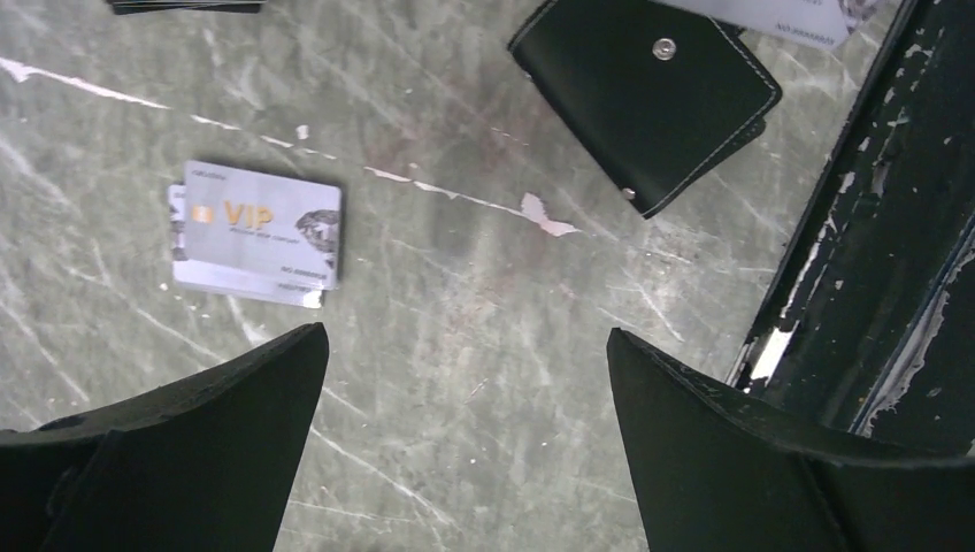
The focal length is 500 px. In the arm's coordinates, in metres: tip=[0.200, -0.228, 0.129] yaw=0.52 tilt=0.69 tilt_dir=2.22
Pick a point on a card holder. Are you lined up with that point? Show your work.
Card holder: at (661, 92)
Going straight down, the gripper lands at: (500, 266)
Offset right in the picture ≈ 0.073 m
Offset up in the picture ≈ 0.085 m
Picture right, in the arm's axes = (cos(yaw), sin(yaw)) = (cos(0.52), sin(0.52)) = (0.868, 0.497)
Picture up, in the arm's axes = (-sin(yaw), cos(yaw)) = (-0.497, 0.868)
Move = offset right × picture right + offset up × picture up = 0.073 × (0.868, 0.497) + 0.085 × (-0.497, 0.868) = (0.021, 0.110) m
Goal = tip + move = (0.200, -0.228) + (0.021, 0.110) = (0.221, -0.118) m
Distance to move = √(0.021² + 0.110²) = 0.112 m
Lined up (within 0.02 m)? 0.112 ≥ 0.02, so no
